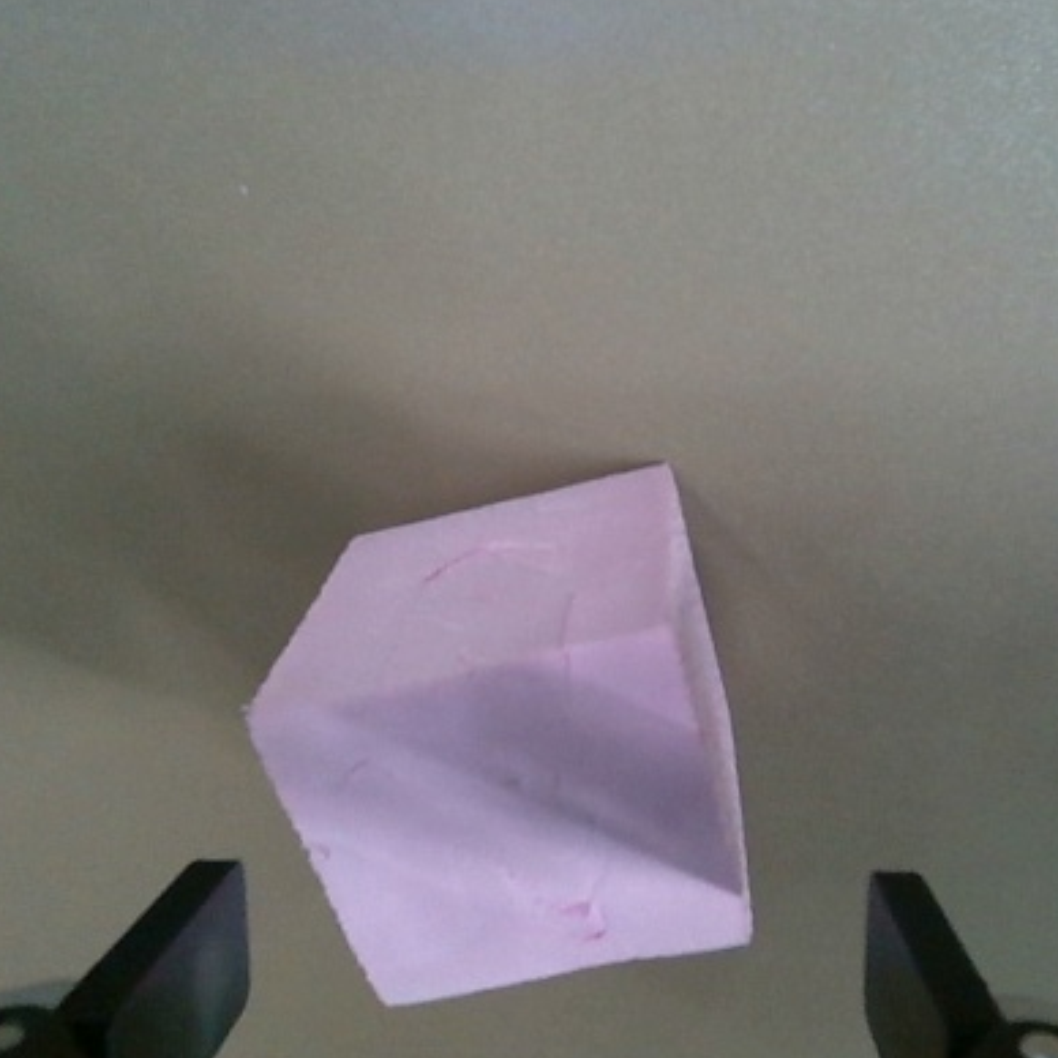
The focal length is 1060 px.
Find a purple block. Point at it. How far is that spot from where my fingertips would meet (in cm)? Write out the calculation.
Where the fingertips would meet: pixel (558, 923), depth: about 16.4 cm
Purple block: pixel (492, 723), depth: about 14.2 cm
Forward = object depth - fingertip depth = 14.2 - 16.4 = -2.2 cm
Right of the fingertips: about -0.7 cm
Down from the fingertips: about -3.5 cm
Total distance = sqrt(forward^2 + right^2 + down^2) = sqrt((-2.2)^2 + (-0.7)^2 + (-3.5)^2) = 4.2 cm
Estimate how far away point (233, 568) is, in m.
0.204
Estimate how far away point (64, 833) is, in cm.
23.2
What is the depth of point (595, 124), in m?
0.171
